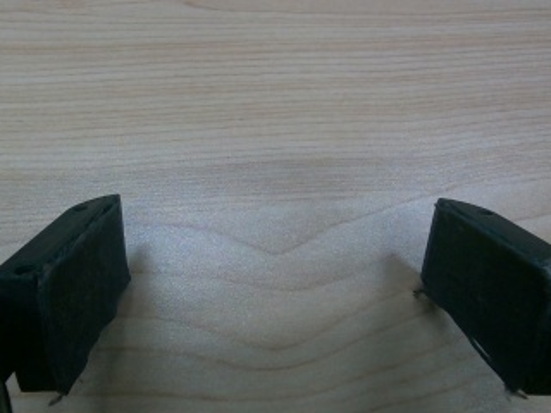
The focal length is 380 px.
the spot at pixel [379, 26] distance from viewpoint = 0.16 m.
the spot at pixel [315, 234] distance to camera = 0.12 m.
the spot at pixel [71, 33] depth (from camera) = 0.14 m.
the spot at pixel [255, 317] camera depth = 0.11 m.
